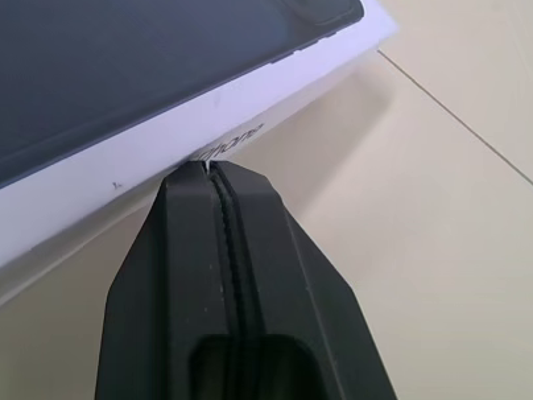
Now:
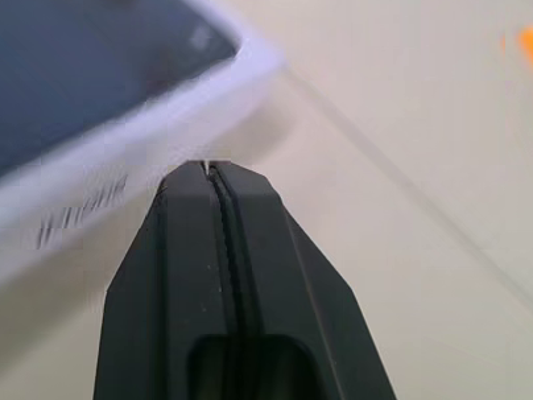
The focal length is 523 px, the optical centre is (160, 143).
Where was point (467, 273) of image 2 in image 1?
out of view
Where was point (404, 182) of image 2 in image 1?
[493, 159]
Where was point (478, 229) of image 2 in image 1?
out of view
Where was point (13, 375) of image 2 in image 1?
hidden
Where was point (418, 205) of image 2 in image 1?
[511, 183]
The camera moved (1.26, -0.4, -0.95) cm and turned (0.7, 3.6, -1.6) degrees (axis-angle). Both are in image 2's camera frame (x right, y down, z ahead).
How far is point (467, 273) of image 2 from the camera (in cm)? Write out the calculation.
Match in image 1: out of view, so can't triangulate
Depth ≈ 18.7 cm
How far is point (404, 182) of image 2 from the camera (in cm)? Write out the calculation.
Match in image 1: (493, 159)
Lens distortion: small
Without the rotation = (493, 159) rotated by (-0.7, -3.6, 1.6) degrees = (448, 173)
Shift in x = 448 − 404 = 44 px
Pixels from centre = 448 − 160 = 288 px
Depth = (focal length × move right − pixels from centre × move ahead) / shift = (523 × 1.26 − 288 × (-0.95)) / 44 = (658.98 − (-273.6)) / 44 = 932.58 / 44 = 21.2 cm
